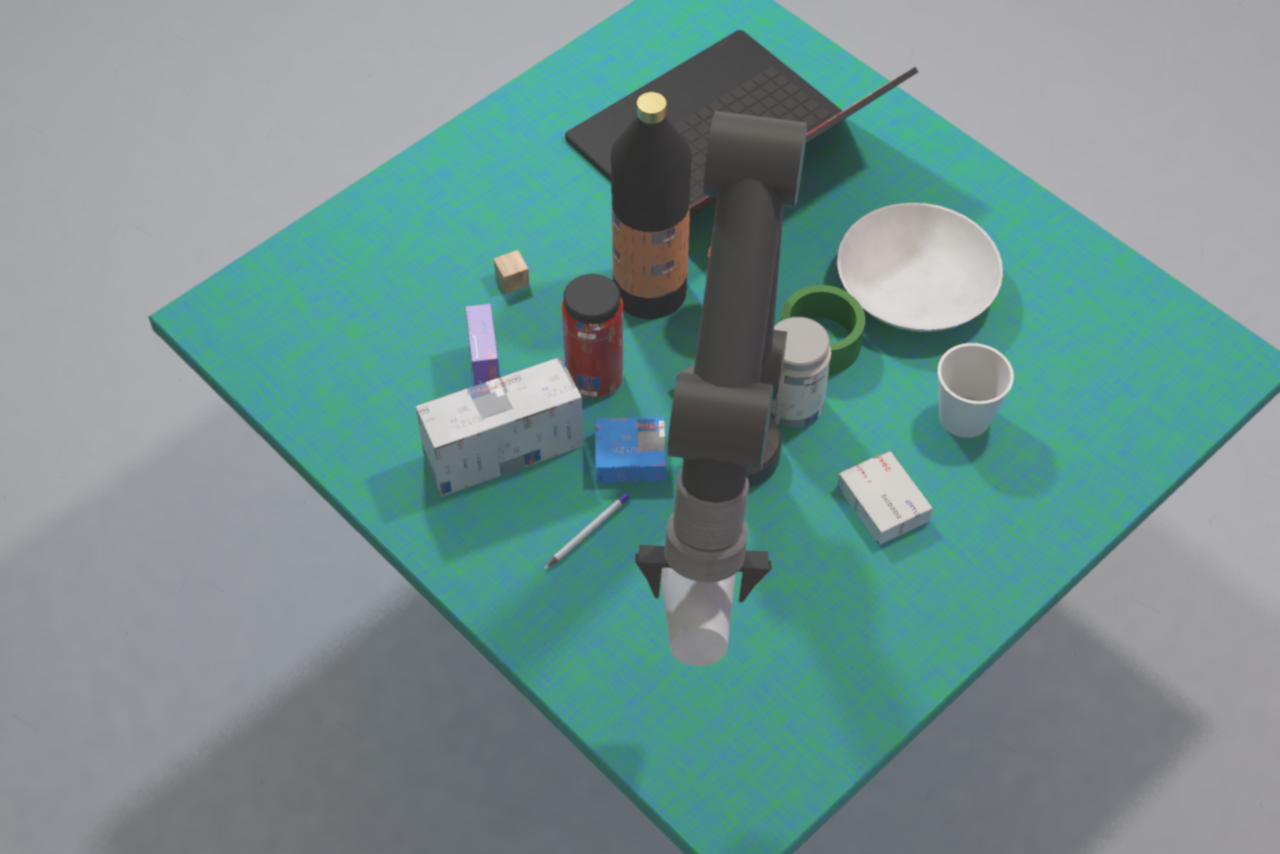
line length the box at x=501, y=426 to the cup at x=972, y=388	0.54 m
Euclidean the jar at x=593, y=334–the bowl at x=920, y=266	0.45 m
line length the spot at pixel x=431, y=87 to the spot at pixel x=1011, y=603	1.73 m
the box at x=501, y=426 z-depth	1.98 m
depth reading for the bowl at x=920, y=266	2.22 m
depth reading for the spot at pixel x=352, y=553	2.75 m
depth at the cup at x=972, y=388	2.10 m
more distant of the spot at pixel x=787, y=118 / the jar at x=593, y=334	The spot at pixel x=787, y=118
